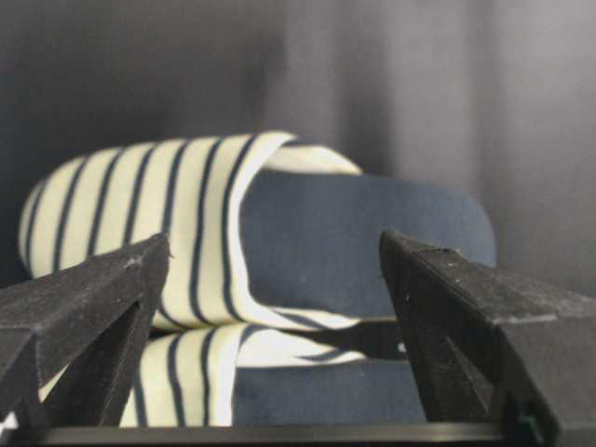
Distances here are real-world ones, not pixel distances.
distance pixel [536, 241] to pixel [468, 206]: 4.0 centimeters.
pixel [365, 83] observed depth: 34.5 centimeters.
pixel [358, 32] to pixel [194, 113] dist: 11.0 centimeters.
camera depth of pixel [536, 241]: 31.6 centimeters.
pixel [143, 18] depth (from camera): 36.2 centimeters.
sensor-to-pixel [468, 206] distance: 31.8 centimeters.
